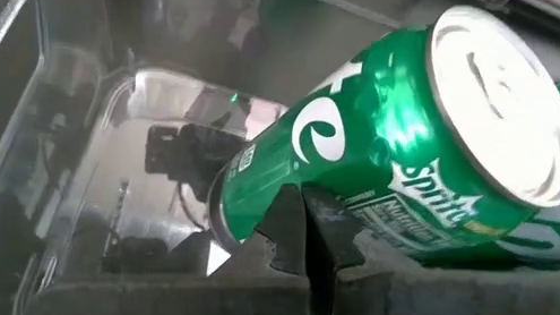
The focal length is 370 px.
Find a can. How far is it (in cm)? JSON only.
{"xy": [430, 135], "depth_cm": 8.1}
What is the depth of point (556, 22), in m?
0.317
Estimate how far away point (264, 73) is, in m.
0.223
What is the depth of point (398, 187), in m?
0.089
